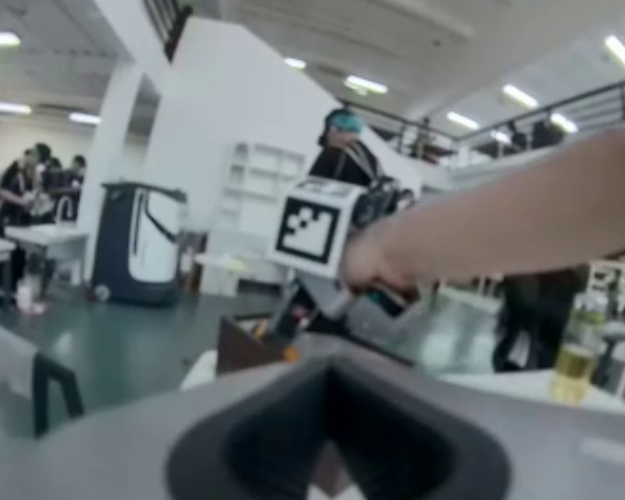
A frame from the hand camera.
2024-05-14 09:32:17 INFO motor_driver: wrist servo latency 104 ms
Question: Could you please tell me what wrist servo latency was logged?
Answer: 104 ms

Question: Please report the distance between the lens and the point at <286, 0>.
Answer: Depth: 5.02 metres.

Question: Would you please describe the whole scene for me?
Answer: A bare arm reaches in from the right, holding a device with a black-and-white square marker on it, above a dark gripper in the foreground. Behind it is a large, bright indoor space with white walls, ceiling lights and an upper level with railings. Several people are visible in the background, along with a tall black-and-white machine on the left.

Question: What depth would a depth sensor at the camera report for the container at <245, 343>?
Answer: Around 0.32 metres.

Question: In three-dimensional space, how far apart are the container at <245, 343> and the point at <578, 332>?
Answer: Straight line: 0.52 metres.

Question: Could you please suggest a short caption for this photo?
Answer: Hand holding a marker-tagged device indoors

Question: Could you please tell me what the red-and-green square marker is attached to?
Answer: The marker is black and white; it's on the handheld device.

